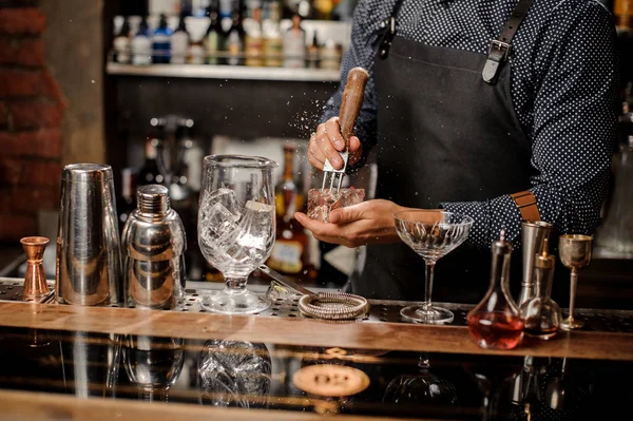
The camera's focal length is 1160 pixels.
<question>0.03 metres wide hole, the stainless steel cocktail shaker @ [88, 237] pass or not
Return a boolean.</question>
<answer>false</answer>
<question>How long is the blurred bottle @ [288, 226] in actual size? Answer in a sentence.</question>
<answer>The span of the blurred bottle @ [288, 226] along its longest direction is 0.28 metres.</answer>
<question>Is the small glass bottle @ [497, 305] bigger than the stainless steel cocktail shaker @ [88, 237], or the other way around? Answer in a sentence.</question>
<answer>Physically, out of the stainless steel cocktail shaker @ [88, 237] and the small glass bottle @ [497, 305], the larger is the stainless steel cocktail shaker.</answer>
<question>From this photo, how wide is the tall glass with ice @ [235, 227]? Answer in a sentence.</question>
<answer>A gripper closing on the tall glass with ice @ [235, 227] needs an opening of about 0.09 metres.</answer>
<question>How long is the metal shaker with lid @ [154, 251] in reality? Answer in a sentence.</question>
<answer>The real-world length of the metal shaker with lid @ [154, 251] comes to approximately 0.15 metres.</answer>
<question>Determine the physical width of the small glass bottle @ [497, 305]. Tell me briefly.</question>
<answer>Edge to edge, the small glass bottle @ [497, 305] spans 0.06 metres.</answer>
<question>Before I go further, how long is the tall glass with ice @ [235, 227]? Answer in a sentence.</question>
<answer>Measured end to end, the tall glass with ice @ [235, 227] is approximately 0.19 metres.</answer>
